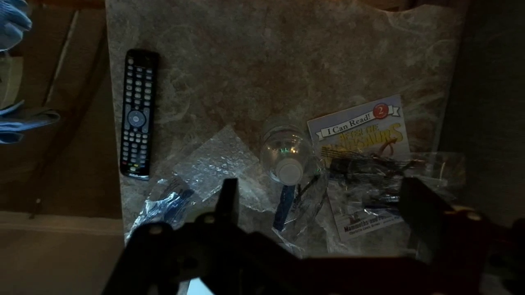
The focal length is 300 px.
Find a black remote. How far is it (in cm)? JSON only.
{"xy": [141, 58], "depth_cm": 45.8}
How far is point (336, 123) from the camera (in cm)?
49.7
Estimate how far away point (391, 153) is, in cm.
51.2
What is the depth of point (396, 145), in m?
0.509
